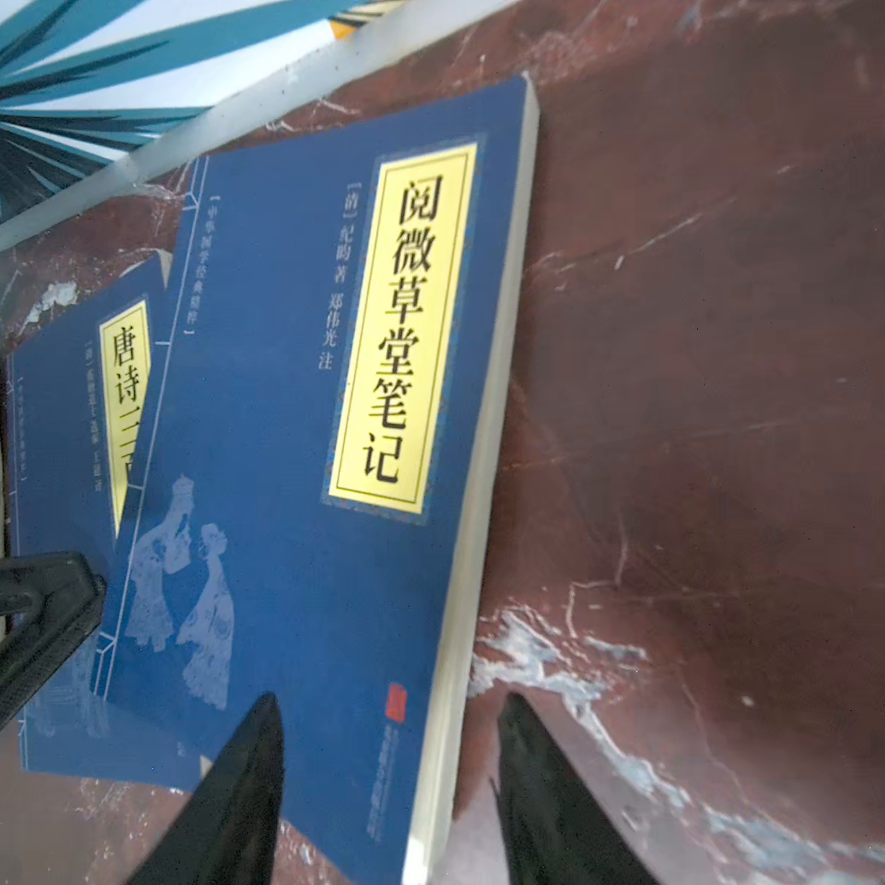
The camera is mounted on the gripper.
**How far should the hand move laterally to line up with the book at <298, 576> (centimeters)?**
Left 2.6 cm

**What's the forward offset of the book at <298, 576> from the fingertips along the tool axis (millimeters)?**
48 mm

